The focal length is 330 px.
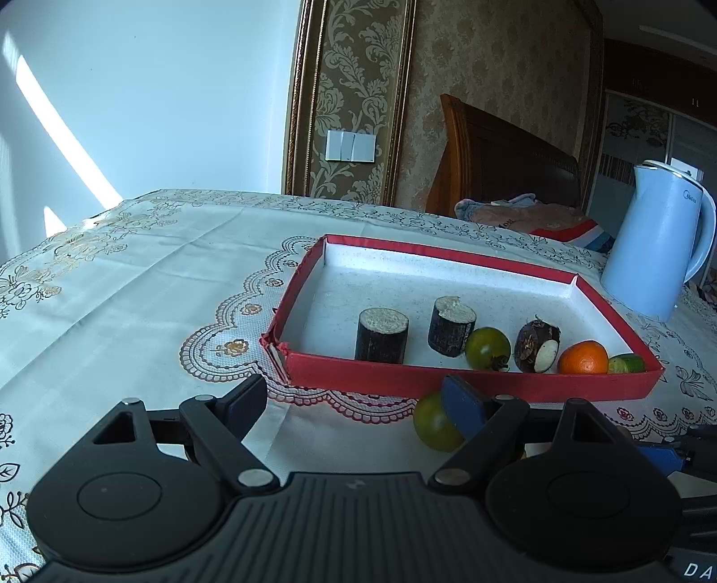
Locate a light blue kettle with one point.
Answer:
(659,242)

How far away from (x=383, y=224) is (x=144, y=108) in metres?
0.66

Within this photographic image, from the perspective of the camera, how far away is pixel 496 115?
1.35 meters

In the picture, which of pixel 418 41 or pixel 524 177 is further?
pixel 524 177

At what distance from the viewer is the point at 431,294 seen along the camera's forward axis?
1.080 feet

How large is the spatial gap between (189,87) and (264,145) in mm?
270

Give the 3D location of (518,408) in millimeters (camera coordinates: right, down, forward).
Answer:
(49, 33, 89)

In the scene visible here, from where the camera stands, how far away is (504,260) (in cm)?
35.3

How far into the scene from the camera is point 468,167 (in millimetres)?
1160

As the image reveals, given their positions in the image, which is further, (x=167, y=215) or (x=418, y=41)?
(x=418, y=41)

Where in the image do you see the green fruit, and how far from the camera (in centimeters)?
(433, 424), 16.2 centimeters

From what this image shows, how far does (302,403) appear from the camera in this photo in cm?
19.2

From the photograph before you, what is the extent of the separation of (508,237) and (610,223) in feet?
10.38

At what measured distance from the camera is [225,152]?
2.563 feet

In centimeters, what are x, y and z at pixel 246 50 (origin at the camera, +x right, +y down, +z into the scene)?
(-27.9, -64.0, 66.1)

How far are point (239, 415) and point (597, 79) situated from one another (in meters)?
3.46

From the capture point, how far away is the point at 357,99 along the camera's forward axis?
2.843 ft

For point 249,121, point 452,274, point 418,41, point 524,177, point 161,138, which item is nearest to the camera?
point 452,274

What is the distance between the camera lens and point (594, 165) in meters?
2.50
